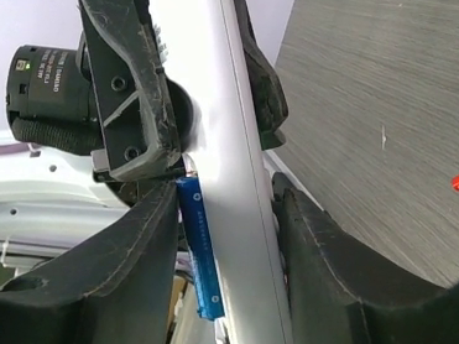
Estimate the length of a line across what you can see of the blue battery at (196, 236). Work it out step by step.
True span ≈ 4.2 cm
Endpoints: (186, 177), (212, 319)
Span in the image = √((212 − 186)² + (319 − 177)²) = 144 px
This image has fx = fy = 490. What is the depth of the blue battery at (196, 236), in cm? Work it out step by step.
Distance = focal length × true span / span in the image = 490 × 4.2 / 144 = 14.3 cm
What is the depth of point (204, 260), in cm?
13.9
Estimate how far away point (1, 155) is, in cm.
36.8
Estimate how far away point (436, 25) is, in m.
0.391
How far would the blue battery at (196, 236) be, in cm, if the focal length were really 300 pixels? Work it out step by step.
Distance = focal length × true span / span in the image = 300 × 4.2 / 144 = 8.8 cm
